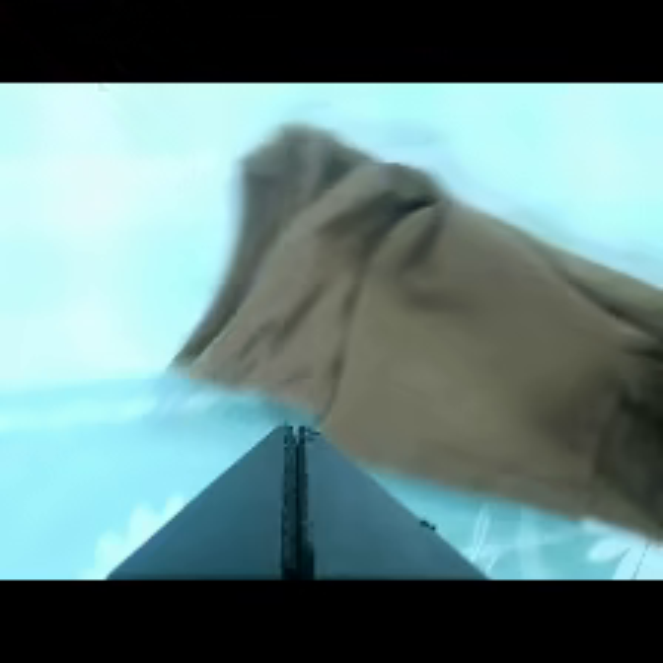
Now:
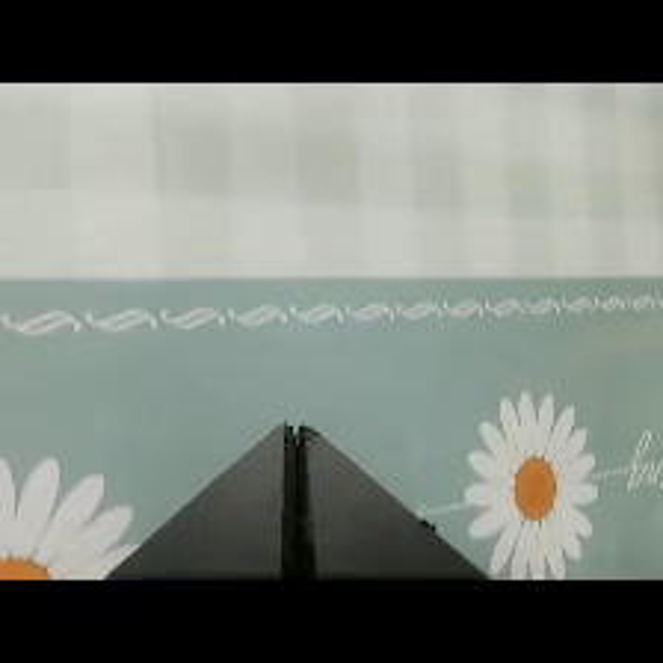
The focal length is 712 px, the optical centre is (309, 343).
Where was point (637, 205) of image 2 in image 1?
out of view
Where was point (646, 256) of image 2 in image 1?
out of view
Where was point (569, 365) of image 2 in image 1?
out of view
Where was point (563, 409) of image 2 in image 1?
out of view
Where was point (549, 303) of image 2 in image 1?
out of view
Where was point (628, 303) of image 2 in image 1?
out of view
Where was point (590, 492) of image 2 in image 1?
out of view
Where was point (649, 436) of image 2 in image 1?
out of view
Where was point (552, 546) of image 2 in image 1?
out of view
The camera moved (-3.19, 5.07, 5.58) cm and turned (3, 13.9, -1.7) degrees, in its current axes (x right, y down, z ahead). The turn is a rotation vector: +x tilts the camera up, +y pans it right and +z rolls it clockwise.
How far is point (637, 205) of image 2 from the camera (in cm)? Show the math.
Same point in image 1: out of view, so can't triangulate
Depth ~ 53.4 cm
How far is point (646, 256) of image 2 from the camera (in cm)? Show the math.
Same point in image 1: out of view, so can't triangulate
Depth ~ 53.5 cm
